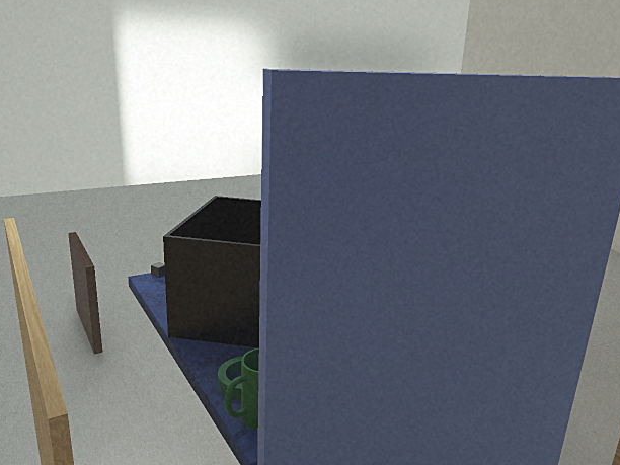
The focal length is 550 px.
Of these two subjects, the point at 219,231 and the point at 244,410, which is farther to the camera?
the point at 219,231

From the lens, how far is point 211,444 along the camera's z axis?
214.7cm

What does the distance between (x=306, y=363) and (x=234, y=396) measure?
0.956 feet

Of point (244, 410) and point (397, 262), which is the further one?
point (244, 410)

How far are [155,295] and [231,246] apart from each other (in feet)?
1.196

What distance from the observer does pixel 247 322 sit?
3.603 ft

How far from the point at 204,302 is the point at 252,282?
11.3cm

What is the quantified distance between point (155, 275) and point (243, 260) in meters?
0.448

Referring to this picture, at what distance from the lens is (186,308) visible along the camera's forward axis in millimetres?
1111

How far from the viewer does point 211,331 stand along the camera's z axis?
44.08 inches

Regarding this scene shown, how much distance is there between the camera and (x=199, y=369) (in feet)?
3.402

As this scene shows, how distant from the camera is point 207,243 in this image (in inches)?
41.59

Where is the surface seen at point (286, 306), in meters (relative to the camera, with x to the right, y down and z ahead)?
(-0.029, 0.090, 0.669)

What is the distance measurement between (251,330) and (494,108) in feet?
2.071

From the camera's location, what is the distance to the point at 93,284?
259.7 centimetres

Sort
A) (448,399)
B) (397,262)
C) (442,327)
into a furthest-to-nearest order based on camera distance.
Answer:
(448,399) > (442,327) > (397,262)

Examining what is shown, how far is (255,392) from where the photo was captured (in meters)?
0.860

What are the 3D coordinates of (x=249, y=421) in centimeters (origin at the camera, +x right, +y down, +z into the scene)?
(-9.6, 30.3, 88.4)

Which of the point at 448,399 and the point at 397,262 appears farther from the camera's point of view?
the point at 448,399

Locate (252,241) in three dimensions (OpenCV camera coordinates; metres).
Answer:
(-0.141, 0.023, 1.361)

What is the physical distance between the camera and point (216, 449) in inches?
83.54

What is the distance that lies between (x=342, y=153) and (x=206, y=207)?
687mm

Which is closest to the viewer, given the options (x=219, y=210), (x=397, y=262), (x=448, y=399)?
(x=397, y=262)
